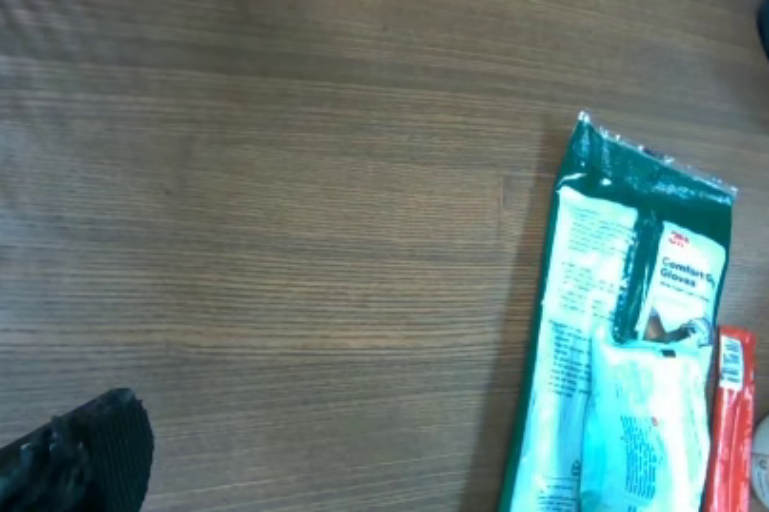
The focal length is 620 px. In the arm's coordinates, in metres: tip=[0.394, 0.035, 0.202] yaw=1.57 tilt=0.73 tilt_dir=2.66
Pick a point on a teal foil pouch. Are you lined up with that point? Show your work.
Teal foil pouch: pixel (608, 457)
Spot straight below the gripper: (294, 351)
Gap right in the picture ≈ 0.155 m
Gap up in the picture ≈ -0.054 m
Picture right, in the arm's axes = (cos(yaw), sin(yaw)) = (cos(1.57), sin(1.57)) = (0.001, 1.000)
Picture up, in the arm's axes = (-sin(yaw), cos(yaw)) = (-1.000, 0.001)
Move = gap right × picture right + gap up × picture up = 0.155 × (0.001, 1.000) + (-0.054) × (-1.000, 0.001) = (0.054, 0.155) m
Target = tip + move = (0.394, 0.035) + (0.054, 0.155) = (0.448, 0.190) m
Distance to move = √(0.054² + 0.155²) = 0.164 m
Lined up (within 0.02 m)? 0.164 ≥ 0.02, so no
